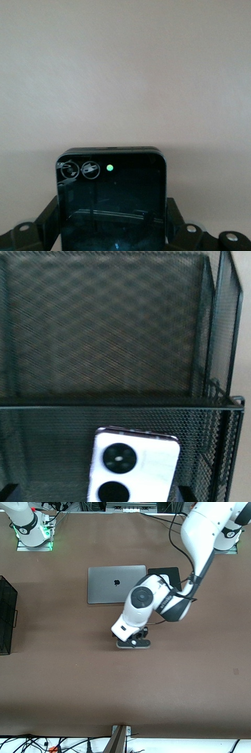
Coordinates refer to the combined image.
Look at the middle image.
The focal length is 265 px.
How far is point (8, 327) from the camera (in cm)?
33.2
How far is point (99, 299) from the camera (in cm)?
32.3
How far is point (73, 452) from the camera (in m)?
0.39
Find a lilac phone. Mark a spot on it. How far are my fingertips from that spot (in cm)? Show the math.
Where the fingertips would meet: at (100, 492), depth: about 16.4 cm
Lilac phone: at (133, 481), depth: about 24.5 cm
Forward = object depth - fingertip depth = 24.5 - 16.4 = 8.1 cm
Right of the fingertips: about 2.5 cm
Down from the fingertips: about 2.0 cm
Total distance = sqrt(forward^2 + right^2 + down^2) = sqrt(8.1^2 + 2.5^2 + 2.0^2) = 8.7 cm
